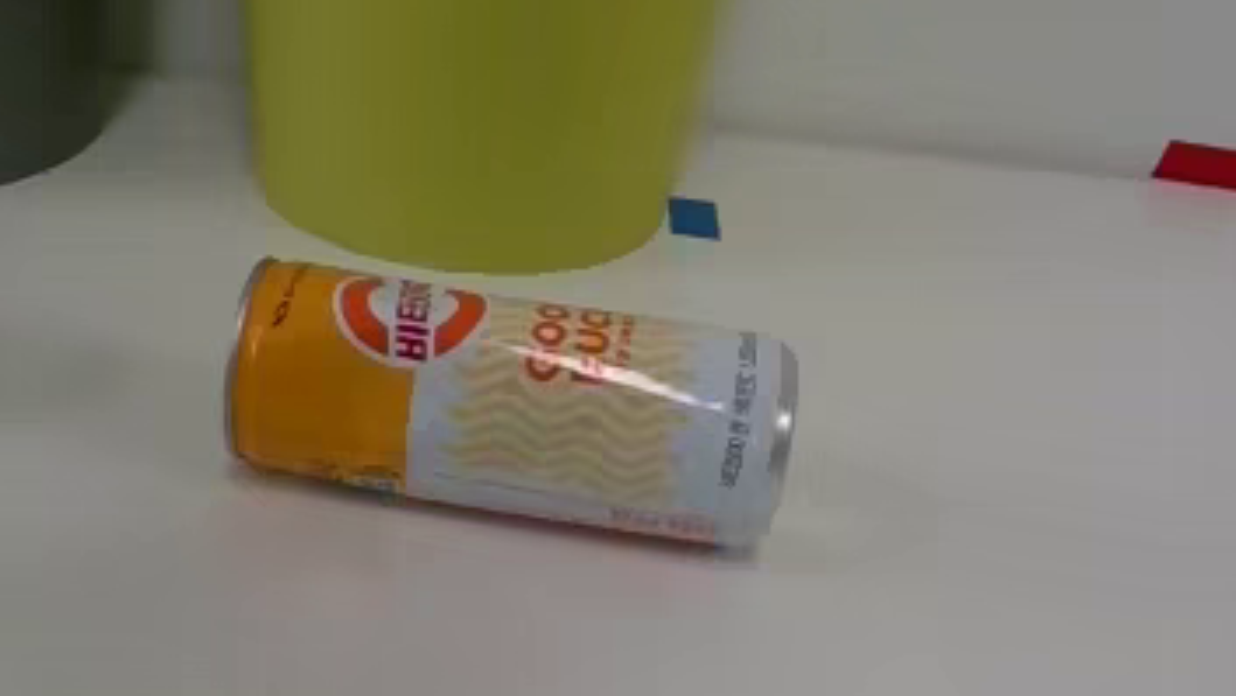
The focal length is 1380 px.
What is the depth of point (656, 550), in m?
0.340
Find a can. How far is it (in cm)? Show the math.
Position in the image: (677, 431)
Edges: (233, 359), (790, 448)
Span in the image = sqrt((790 - 233)**2 + (448 - 359)**2) = 564 px
Physical span ~ 13.1 cm
Depth = focal length * physical span / span in the image = 1380 * 13.1 / 564 = 32.1 cm
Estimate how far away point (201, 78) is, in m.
0.614
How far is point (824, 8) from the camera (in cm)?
57.4
